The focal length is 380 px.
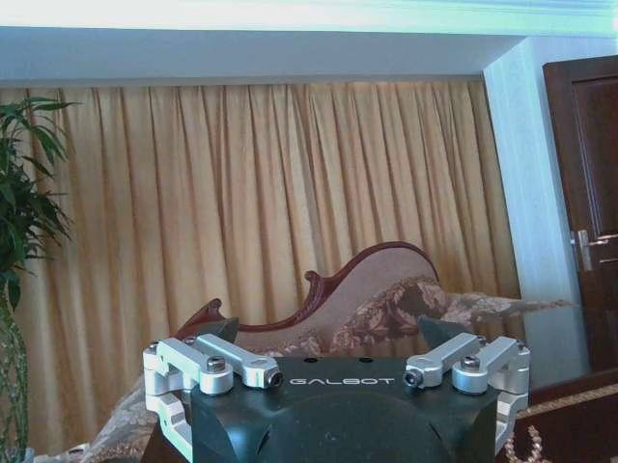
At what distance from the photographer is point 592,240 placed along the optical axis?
2.168 metres

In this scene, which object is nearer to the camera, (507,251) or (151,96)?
(151,96)

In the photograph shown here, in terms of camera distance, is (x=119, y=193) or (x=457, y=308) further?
(x=119, y=193)

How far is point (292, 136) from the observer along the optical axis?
108.50 inches

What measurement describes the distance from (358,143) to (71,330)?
2.328 meters

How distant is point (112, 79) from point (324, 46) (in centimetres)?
136.7

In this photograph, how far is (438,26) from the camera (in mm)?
2197

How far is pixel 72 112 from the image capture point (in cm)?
241.7

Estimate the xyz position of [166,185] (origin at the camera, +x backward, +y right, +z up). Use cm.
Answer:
(-254.1, -96.1, 34.0)

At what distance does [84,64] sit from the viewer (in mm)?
2075

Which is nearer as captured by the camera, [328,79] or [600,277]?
[600,277]

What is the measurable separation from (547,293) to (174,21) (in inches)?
104.88

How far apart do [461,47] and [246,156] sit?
1572 millimetres

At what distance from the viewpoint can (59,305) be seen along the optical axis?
2329 mm

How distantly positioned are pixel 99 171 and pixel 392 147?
209.1cm

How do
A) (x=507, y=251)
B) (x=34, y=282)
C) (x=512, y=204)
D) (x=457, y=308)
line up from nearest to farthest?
(x=457, y=308) < (x=34, y=282) < (x=512, y=204) < (x=507, y=251)

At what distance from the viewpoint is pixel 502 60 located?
2577 millimetres

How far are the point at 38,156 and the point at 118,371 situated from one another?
143.1 cm

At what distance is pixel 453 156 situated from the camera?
3.114 m

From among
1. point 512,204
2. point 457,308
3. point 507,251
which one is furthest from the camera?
point 507,251

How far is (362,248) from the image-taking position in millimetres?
2848

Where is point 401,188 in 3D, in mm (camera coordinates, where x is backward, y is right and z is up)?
(-2964, 707, 373)

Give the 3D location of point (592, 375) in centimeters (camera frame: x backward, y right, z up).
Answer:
(-65.0, 48.6, -24.0)
